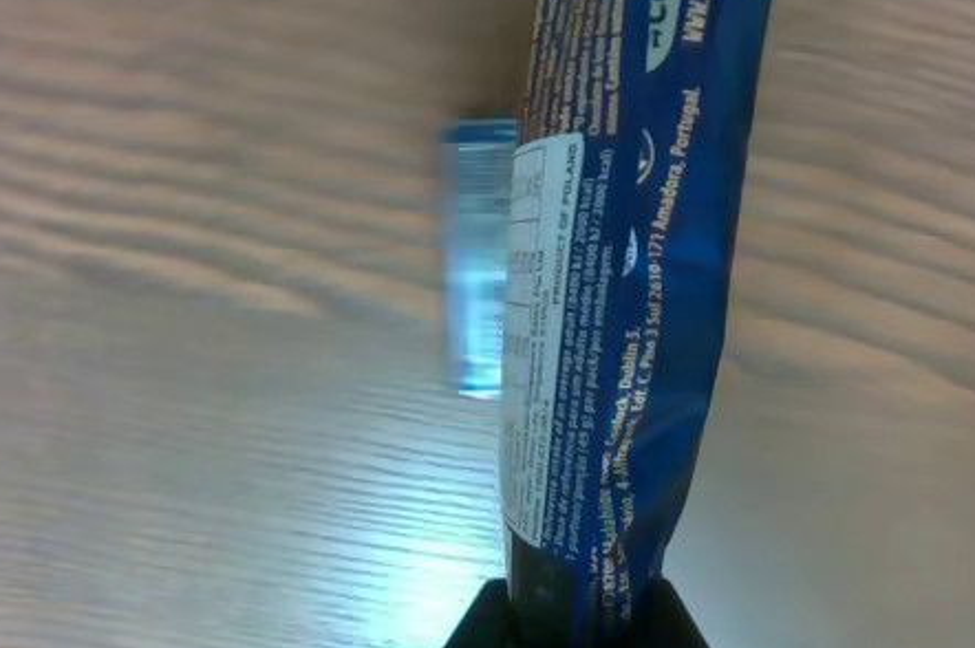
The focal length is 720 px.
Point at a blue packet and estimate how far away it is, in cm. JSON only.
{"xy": [649, 31], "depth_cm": 7.1}
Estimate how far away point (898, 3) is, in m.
0.221
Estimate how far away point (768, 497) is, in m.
0.239
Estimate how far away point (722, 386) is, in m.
0.233
